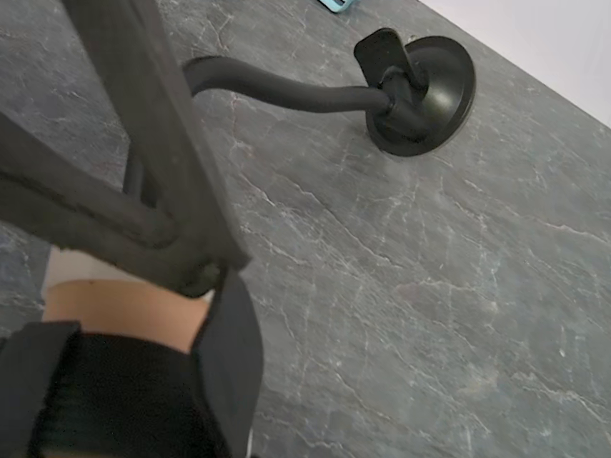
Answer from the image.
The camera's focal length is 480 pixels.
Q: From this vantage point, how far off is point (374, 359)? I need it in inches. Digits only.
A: 8.8
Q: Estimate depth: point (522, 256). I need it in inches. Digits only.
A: 12.4
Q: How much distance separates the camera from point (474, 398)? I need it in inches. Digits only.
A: 9.3
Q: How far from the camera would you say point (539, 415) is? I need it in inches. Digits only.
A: 9.7
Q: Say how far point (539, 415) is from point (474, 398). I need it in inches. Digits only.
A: 1.4
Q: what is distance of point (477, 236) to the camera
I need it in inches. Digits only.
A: 12.1
